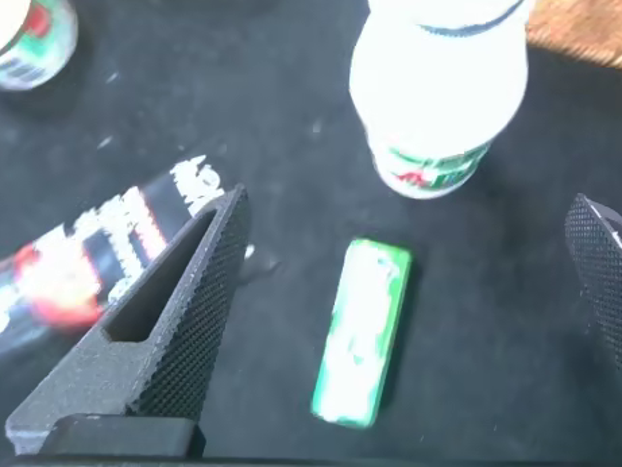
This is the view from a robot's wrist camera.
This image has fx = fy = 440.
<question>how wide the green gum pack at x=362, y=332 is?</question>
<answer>Around 31 mm across.</answer>
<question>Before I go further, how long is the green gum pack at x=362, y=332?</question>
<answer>That's around 86 mm.</answer>
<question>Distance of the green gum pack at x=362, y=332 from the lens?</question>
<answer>It's 204 mm away.</answer>
